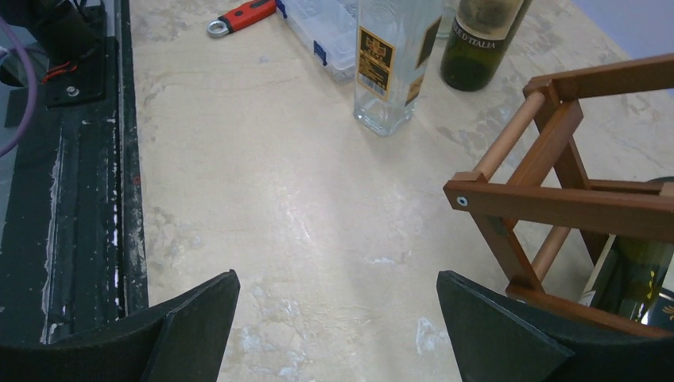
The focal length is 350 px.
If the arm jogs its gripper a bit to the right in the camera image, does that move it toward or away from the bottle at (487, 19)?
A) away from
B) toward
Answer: B
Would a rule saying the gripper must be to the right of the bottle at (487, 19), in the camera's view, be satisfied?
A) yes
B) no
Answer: B
